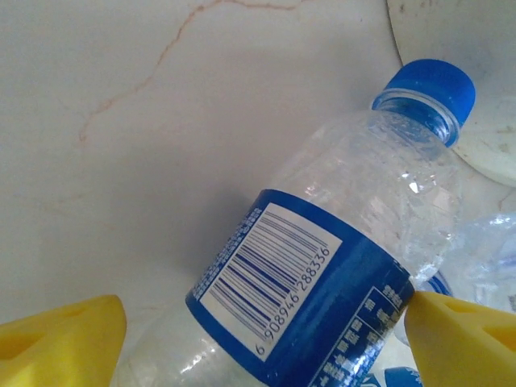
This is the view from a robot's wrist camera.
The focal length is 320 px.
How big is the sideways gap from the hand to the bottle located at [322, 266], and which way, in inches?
Right by 0.5 inches.

